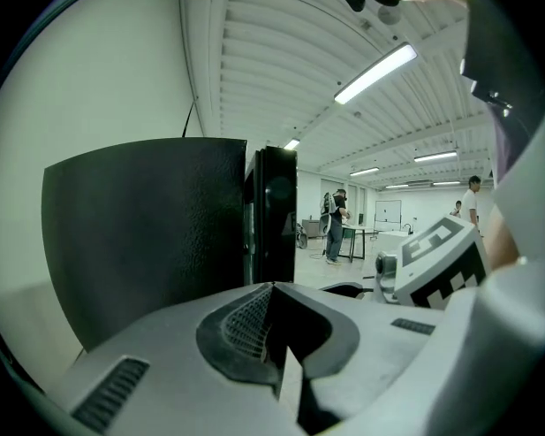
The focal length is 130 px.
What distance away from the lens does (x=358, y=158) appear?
3.486 meters

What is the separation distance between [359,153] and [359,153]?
2.9 cm

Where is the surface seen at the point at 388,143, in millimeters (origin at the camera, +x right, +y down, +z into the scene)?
(2958, -1898, 2499)

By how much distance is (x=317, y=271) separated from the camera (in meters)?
2.199

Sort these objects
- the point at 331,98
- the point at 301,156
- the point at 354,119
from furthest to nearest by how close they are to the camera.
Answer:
the point at 301,156 > the point at 354,119 > the point at 331,98

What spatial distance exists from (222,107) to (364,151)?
385.4 centimetres

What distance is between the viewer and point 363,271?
2.067 m

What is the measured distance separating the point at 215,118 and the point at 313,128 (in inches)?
78.84

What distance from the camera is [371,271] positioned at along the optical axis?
207.6 cm

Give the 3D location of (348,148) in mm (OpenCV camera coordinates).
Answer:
(2220, -2043, 3325)

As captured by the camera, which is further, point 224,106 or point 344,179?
point 344,179

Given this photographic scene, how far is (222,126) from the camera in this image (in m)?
2.672

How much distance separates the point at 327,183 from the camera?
16.731ft

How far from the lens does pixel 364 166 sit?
4.320m

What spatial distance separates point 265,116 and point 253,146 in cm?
148.0

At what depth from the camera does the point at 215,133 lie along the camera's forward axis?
255.7cm

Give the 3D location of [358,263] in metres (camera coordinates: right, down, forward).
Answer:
(1.801, 0.971, 2.445)

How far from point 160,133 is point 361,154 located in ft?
14.979

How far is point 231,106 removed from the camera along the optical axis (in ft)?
6.604

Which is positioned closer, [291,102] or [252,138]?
[291,102]

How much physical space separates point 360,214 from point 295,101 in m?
5.046

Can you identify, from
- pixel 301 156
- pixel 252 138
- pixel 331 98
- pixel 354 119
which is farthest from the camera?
pixel 301 156

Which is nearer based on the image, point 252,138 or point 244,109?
point 244,109
